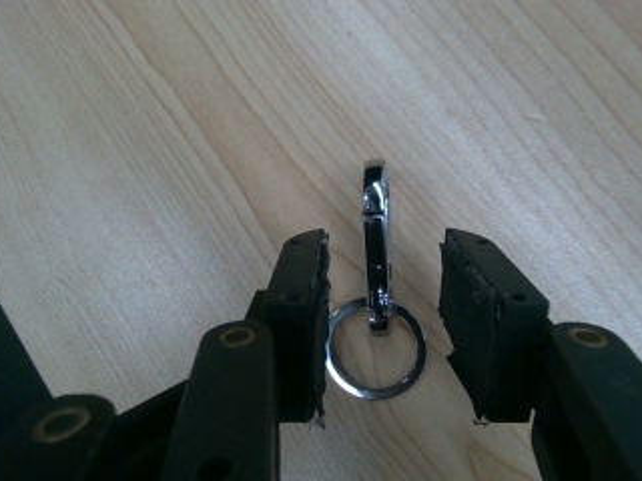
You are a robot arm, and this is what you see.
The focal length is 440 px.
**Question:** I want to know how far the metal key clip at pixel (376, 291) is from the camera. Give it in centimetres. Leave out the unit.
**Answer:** 12.3

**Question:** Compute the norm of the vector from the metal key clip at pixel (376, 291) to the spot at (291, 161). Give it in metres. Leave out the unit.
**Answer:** 0.049

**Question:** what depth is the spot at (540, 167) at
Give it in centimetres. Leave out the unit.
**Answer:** 12.4

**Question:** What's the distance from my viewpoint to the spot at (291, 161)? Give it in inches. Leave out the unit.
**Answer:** 5.5

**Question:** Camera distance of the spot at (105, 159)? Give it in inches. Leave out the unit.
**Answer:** 5.9

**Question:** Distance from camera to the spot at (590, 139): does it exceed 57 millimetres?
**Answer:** Yep.

